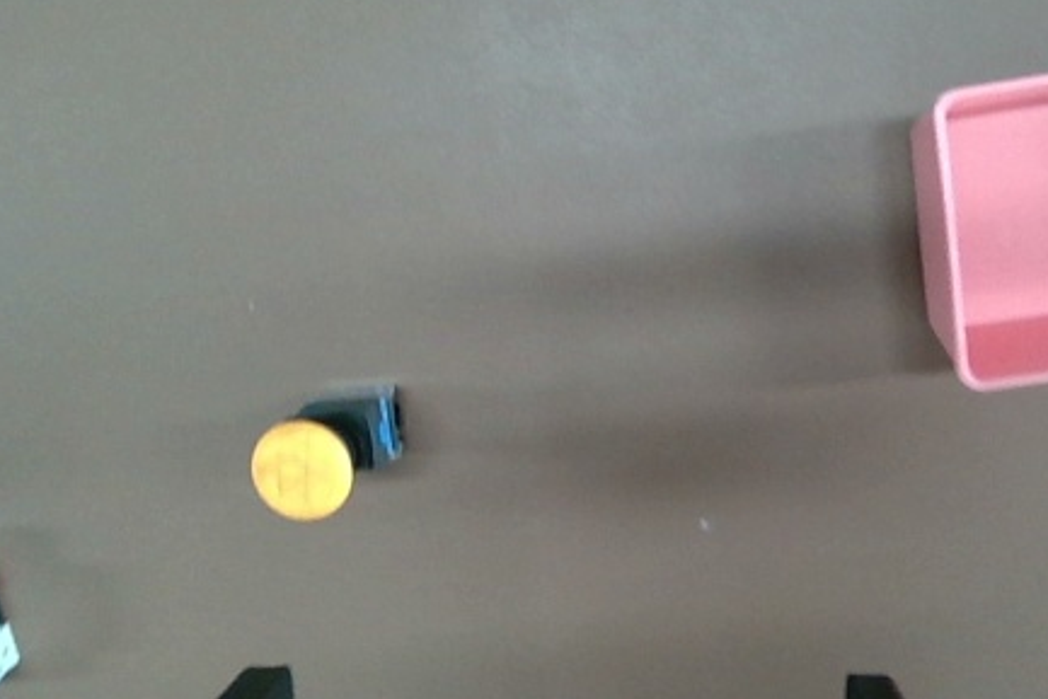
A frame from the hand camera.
What gripper opening do I need for the yellow button at pixel (303,463)? (Unit: cm)
Answer:
~4 cm.
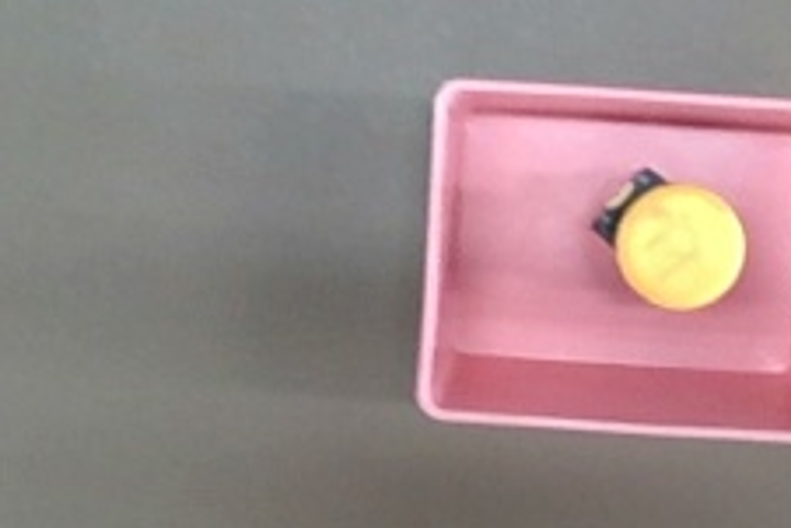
What gripper opening do I need for the yellow cap at pixel (677,243)? (Unit: cm)
Answer:
~4 cm.
